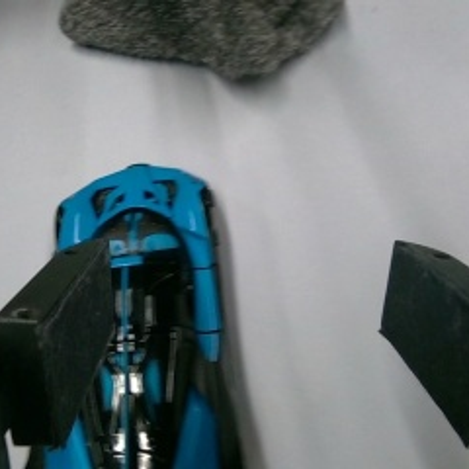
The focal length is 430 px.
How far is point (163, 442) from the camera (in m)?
0.125
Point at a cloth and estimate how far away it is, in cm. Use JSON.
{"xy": [239, 36], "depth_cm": 21.0}
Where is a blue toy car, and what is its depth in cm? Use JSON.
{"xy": [157, 423], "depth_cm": 12.8}
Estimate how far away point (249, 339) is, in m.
0.168
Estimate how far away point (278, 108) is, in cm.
23.1
